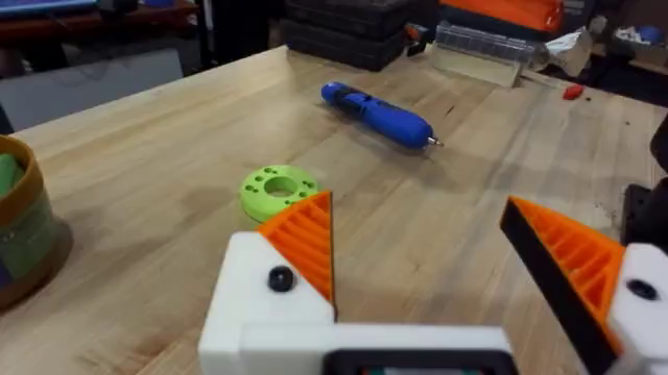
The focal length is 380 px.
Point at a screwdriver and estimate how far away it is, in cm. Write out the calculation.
Position in the image: (390, 120)
Endpoints: (376, 130), (389, 104)
Apparent span = √((389 - 376)² + (130 - 104)²) = 29 px
Physical span ≈ 4.3 cm
Depth = focal length × physical span / apparent span = 380 × 4.3 / 29 = 56.3 cm
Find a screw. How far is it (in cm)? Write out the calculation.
Position in the image: (282, 275)
Endpoints: (281, 266), (281, 292)
Apparent span = 292 - 266 = 26 px
Physical span ≈ 1.0 cm
Depth = focal length × physical span / apparent span = 380 × 1.0 / 26 = 14.6 cm
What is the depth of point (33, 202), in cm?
29.4
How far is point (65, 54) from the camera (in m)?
1.288
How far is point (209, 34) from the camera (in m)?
2.542
